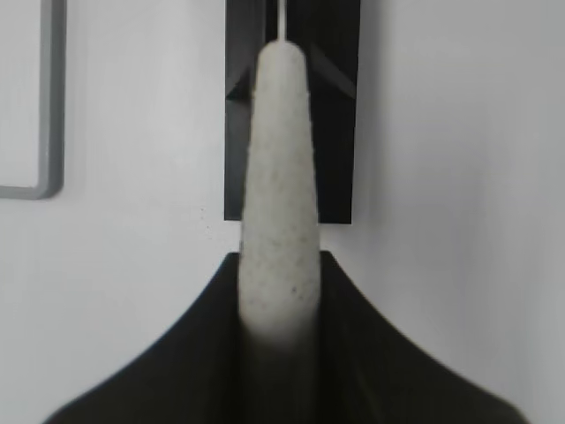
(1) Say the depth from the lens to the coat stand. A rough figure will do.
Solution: not found
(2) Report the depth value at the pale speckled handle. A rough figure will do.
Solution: 10 centimetres
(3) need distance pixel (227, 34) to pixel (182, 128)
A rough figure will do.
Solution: 6 centimetres
